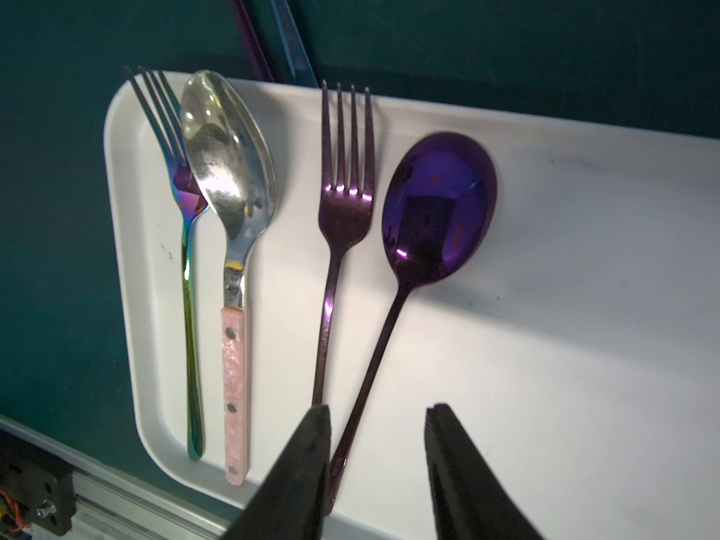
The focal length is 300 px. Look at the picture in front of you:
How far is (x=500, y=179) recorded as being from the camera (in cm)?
11.6

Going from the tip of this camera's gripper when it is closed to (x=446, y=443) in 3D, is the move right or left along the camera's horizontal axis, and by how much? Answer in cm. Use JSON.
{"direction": "right", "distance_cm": 1.8}

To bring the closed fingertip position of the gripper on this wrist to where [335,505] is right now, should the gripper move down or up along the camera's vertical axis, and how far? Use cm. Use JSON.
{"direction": "down", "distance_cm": 8.0}

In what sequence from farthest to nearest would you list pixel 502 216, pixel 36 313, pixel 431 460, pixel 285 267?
1. pixel 36 313
2. pixel 285 267
3. pixel 502 216
4. pixel 431 460

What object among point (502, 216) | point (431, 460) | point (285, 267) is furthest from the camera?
point (285, 267)

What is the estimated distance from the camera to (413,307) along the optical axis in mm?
138

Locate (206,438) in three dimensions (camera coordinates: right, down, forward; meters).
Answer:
(-0.095, 0.098, 0.195)

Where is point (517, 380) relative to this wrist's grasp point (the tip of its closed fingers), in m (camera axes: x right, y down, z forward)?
(0.067, -0.003, 0.038)

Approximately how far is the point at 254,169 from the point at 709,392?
0.199 m

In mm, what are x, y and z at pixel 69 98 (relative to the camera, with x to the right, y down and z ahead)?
(-154, -85, 164)

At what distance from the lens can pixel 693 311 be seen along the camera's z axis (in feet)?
0.361

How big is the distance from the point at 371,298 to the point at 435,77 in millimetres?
90

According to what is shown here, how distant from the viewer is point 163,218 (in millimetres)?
162

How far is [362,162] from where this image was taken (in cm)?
12.4

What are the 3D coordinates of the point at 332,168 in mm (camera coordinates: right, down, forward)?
(-11, -40, 127)

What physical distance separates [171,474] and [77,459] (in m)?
0.115

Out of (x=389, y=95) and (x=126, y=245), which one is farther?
(x=126, y=245)

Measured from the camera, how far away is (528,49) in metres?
0.106

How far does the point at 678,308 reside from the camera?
11.1 centimetres

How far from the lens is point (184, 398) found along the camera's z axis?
0.192m

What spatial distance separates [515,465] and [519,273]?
90 millimetres

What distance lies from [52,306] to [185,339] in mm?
107

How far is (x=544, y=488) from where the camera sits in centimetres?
14.4

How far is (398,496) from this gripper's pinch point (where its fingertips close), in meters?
0.099

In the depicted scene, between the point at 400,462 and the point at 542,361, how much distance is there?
88mm

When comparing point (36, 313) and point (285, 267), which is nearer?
point (285, 267)

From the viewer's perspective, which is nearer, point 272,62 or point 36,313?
point 272,62
